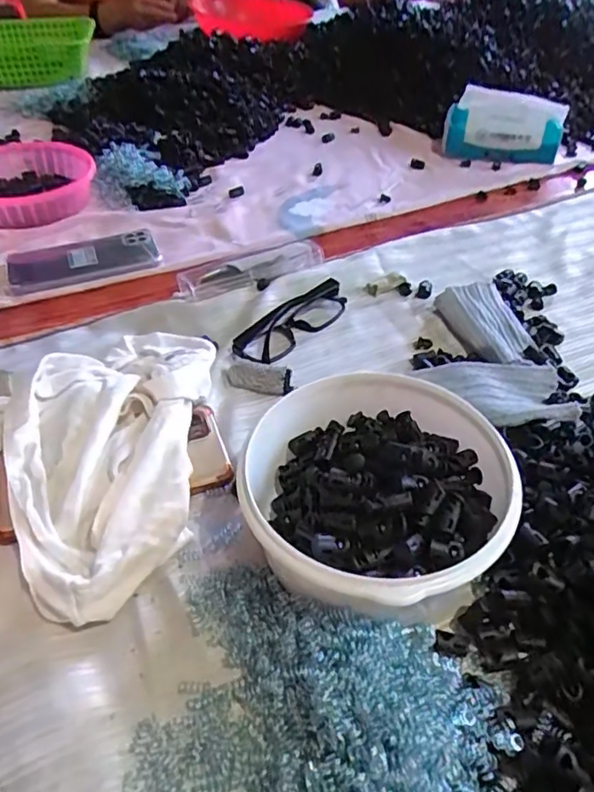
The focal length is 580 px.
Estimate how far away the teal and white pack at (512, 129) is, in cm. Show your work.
Edge pixels: (445, 119), (561, 139)
True span ≈ 17.5 cm
Apparent span = √((561 - 445)² + (139 - 119)²) = 118 px
Distance from the camera = focal length × true span / apparent span = 580 × 17.5 / 118 = 86.0 cm
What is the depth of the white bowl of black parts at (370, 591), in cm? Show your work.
Edge pixels: (237, 498), (521, 498)
True span ≈ 18.3 cm
Apparent span = 521 - 237 = 284 px
Distance from the camera = focal length × true span / apparent span = 580 × 18.3 / 284 = 37.4 cm
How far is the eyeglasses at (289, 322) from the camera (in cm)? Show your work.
Edge pixels: (234, 355), (339, 283)
True span ≈ 12.6 cm
Apparent span = √((339 - 234)² + (355 - 283)²) = 127 px
Distance from the camera = focal length × true span / apparent span = 580 × 12.6 / 127 = 57.5 cm
